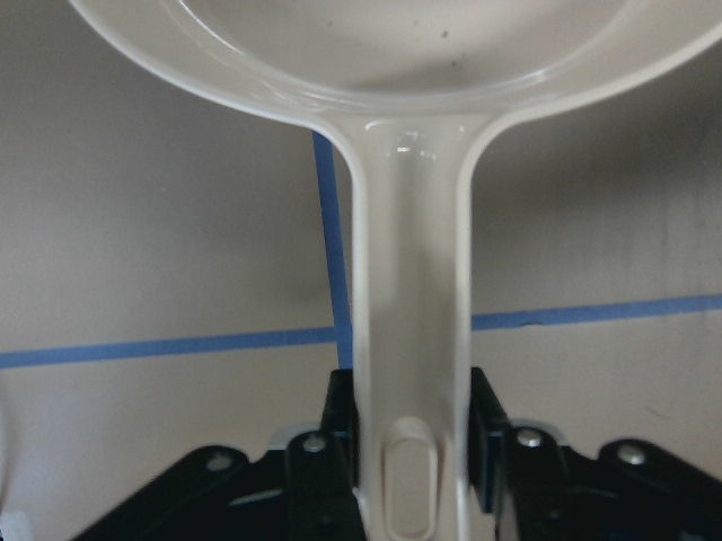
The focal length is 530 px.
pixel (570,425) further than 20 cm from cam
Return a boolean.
True
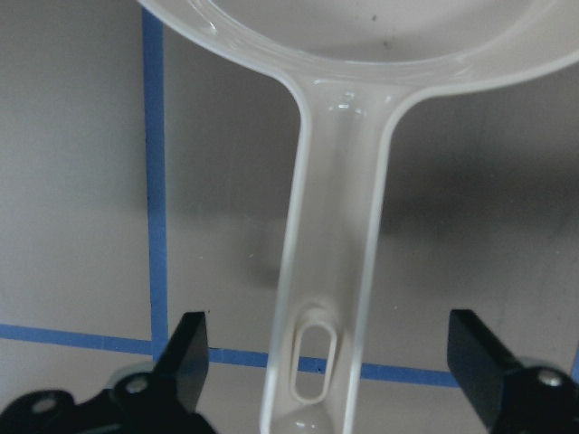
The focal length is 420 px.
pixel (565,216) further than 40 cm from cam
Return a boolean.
False
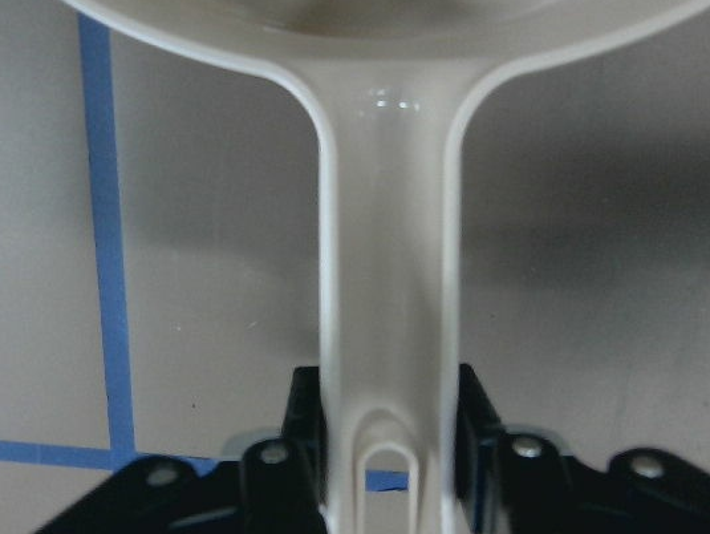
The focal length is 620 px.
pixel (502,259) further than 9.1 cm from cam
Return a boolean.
True
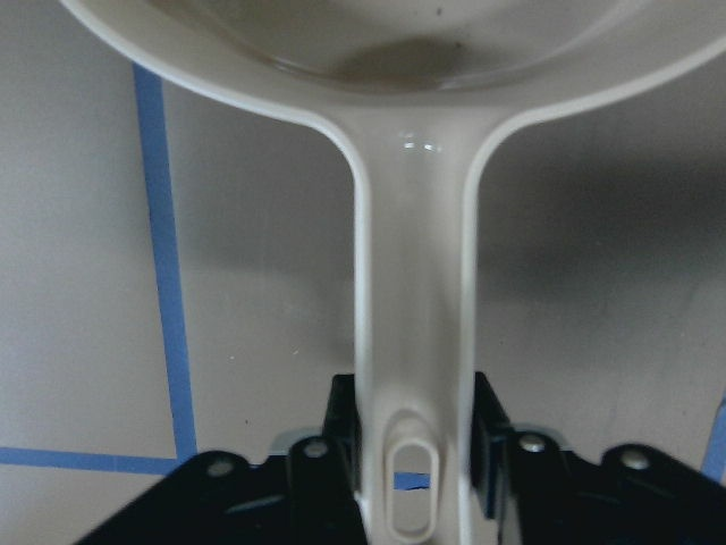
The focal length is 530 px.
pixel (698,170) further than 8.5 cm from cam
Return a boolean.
True
